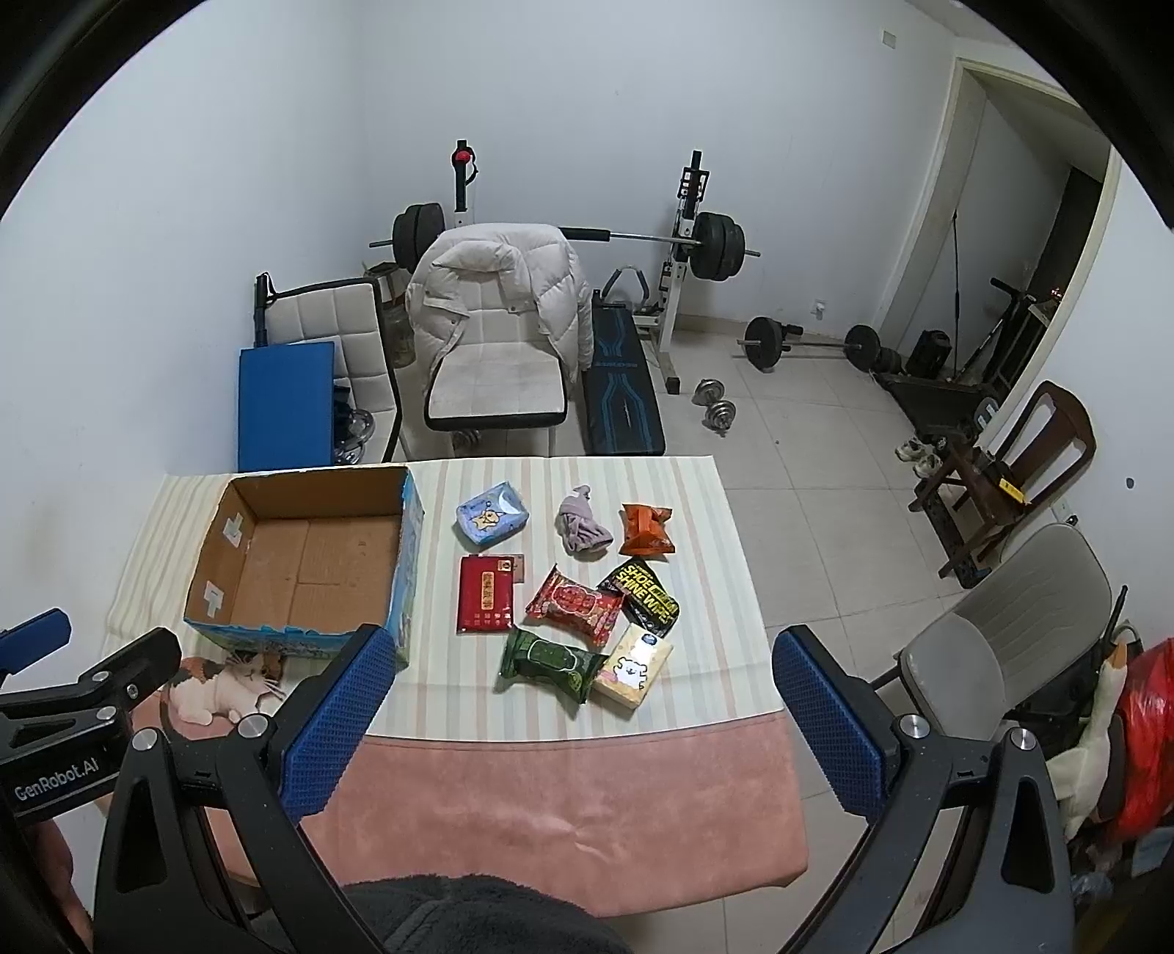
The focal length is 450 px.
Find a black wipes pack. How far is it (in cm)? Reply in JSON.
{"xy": [646, 596], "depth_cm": 61.5}
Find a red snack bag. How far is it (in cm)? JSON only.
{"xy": [577, 606], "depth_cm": 59.7}
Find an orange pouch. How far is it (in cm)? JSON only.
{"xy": [646, 530], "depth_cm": 66.3}
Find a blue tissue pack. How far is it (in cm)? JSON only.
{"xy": [490, 514], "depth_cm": 67.8}
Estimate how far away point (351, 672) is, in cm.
9.1
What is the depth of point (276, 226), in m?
0.98
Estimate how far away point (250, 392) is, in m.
0.99
